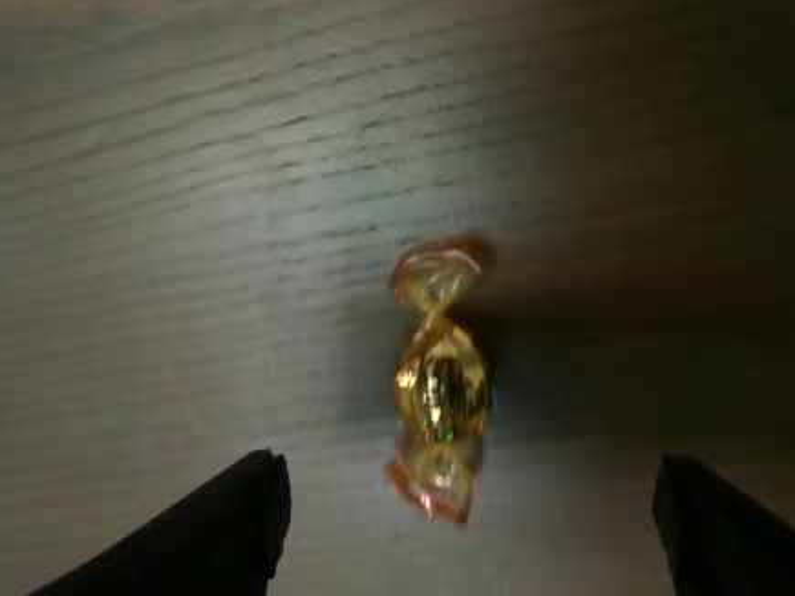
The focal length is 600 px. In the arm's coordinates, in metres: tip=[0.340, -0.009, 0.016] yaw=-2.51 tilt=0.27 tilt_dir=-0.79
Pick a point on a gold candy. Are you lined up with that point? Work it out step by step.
Gold candy: pixel (439, 383)
Spot straight below the gripper: (487, 395)
Error right in the picture ≈ -0.009 m
Error up in the picture ≈ 0.004 m
Picture right, in the arm's axes = (cos(yaw), sin(yaw)) = (cos(-2.51), sin(-2.51)) = (-0.807, -0.590)
Picture up, in the arm's axes = (-sin(yaw), cos(yaw)) = (0.590, -0.807)
Move = error right × picture right + error up × picture up = -0.009 × (-0.807, -0.590) + 0.004 × (0.590, -0.807) = (0.010, 0.002) m
Target = tip + move = (0.340, -0.009) + (0.010, 0.002) = (0.350, -0.007) m
Length of the move = √(0.010² + 0.002²) = 0.010 m
Lined up (within 0.02 m)? 0.010 < 0.02, so yes
